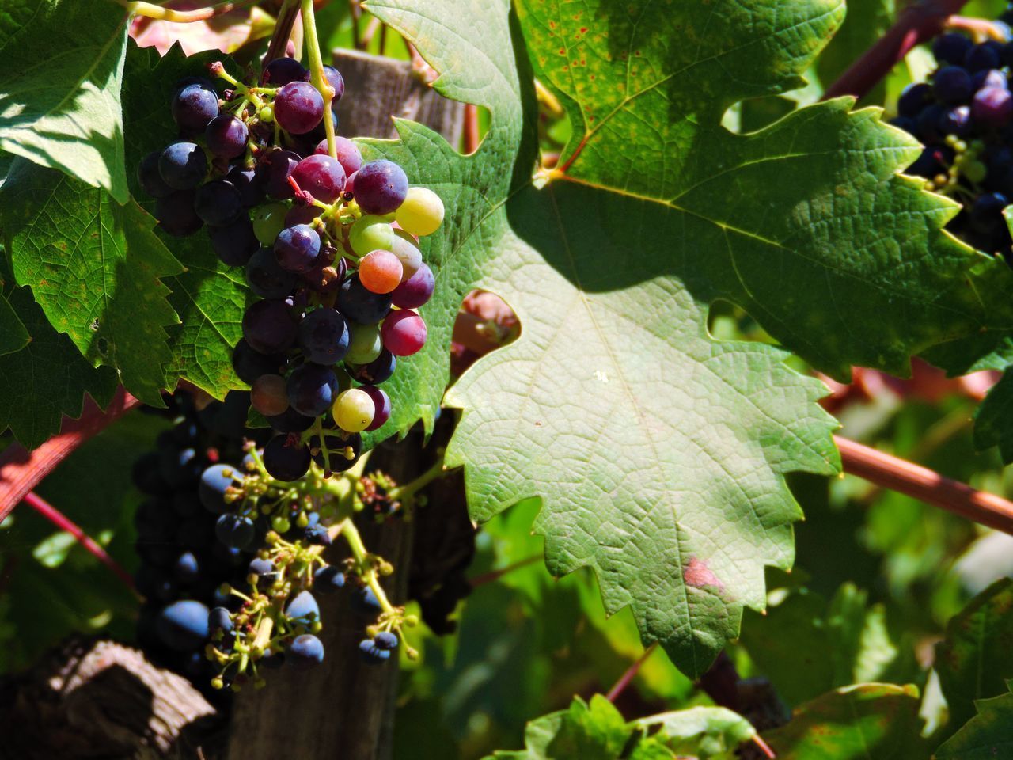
The span of the grape cluster at (302, 256) along its longest direction is 4.4 inches.
Measured across, the purple grape at (323, 336) comes to 0.6 inches.
